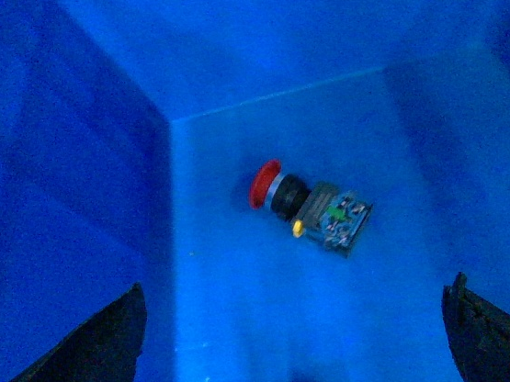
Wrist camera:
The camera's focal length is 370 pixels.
| the red button at (307, 207) horizontal side vs hand | right |
| end effector approach distance the red button at (307, 207) (millimetres) | 150 |
